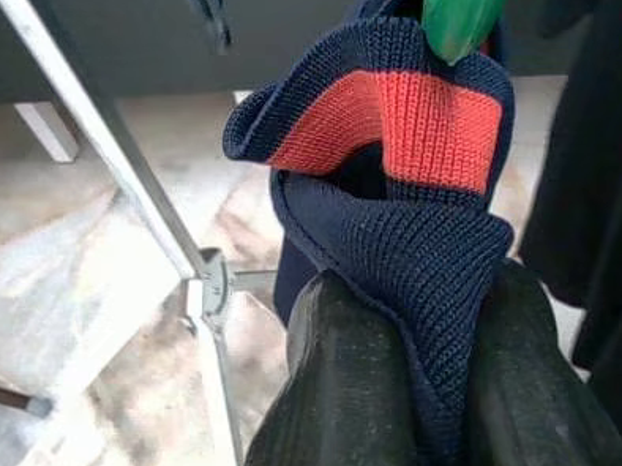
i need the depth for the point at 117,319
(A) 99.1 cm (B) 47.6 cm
A
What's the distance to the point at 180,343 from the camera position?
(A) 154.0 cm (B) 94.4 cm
B
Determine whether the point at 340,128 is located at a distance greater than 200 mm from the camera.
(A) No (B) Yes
A
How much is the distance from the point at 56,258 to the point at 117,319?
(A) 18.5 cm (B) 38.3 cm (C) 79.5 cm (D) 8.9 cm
A
